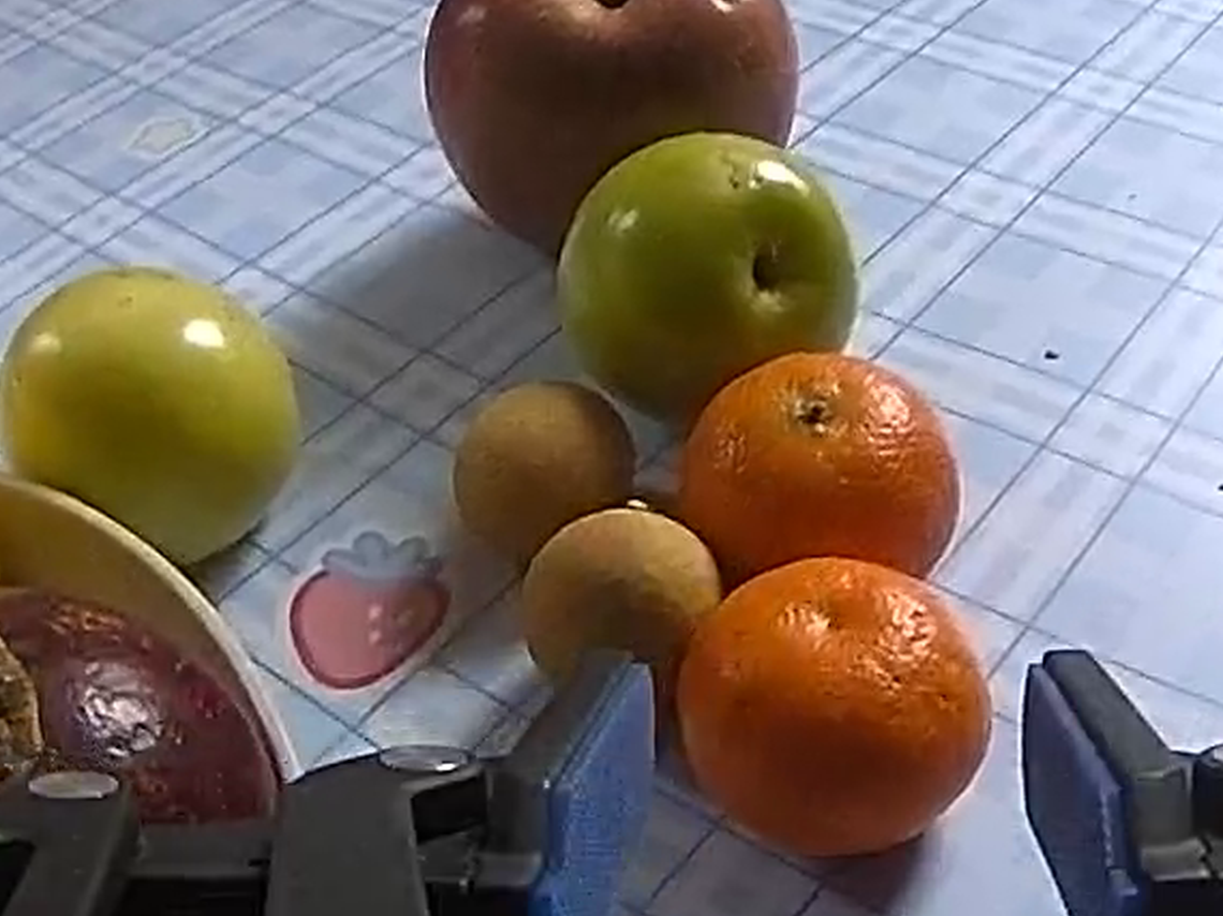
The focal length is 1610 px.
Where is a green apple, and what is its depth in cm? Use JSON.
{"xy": [711, 267], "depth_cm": 23.0}
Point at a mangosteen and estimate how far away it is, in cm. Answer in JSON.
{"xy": [131, 713], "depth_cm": 14.5}
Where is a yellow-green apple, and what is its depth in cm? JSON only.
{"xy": [146, 406], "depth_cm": 21.2}
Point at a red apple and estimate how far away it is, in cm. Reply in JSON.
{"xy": [614, 74], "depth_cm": 25.9}
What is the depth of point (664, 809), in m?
0.195
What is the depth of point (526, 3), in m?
0.264
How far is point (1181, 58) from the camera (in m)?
0.352
